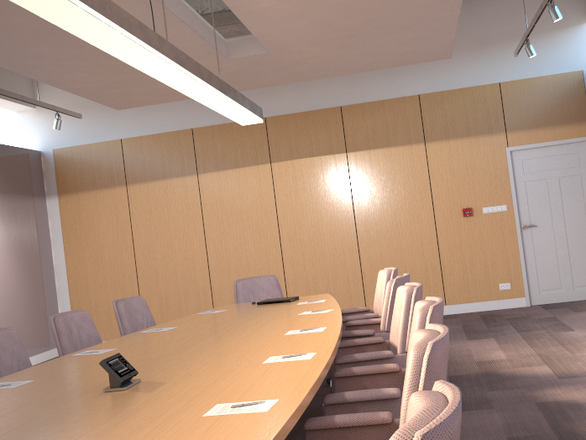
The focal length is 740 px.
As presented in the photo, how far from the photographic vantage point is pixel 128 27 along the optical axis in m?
3.72

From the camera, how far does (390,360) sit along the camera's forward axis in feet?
13.5

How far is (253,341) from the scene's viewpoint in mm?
4282

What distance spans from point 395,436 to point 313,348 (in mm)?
2391

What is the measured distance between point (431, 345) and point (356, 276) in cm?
810

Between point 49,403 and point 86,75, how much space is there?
466cm

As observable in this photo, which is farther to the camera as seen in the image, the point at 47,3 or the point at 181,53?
the point at 181,53

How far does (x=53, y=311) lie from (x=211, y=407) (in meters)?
8.89

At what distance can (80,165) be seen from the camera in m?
11.0

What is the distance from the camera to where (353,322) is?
5.65 m

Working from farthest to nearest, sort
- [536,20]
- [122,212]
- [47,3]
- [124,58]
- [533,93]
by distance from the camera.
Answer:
1. [122,212]
2. [533,93]
3. [536,20]
4. [124,58]
5. [47,3]

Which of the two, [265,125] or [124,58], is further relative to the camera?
[265,125]

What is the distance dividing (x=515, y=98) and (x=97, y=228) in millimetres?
6202

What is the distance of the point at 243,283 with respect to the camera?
758 cm

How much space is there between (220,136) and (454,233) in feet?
11.7

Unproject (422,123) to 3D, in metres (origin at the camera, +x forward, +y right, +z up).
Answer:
(10.20, 1.78, 1.33)

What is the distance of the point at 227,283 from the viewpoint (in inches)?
419

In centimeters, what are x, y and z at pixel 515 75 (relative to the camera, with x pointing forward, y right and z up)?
(1000, 301, 194)

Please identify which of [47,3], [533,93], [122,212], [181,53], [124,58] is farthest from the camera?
[122,212]

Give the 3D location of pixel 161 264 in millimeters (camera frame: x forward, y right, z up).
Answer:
(10815, -1903, -650)

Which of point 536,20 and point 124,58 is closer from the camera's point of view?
point 124,58

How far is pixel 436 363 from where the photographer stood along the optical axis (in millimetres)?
2280

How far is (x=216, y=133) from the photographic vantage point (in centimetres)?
1068
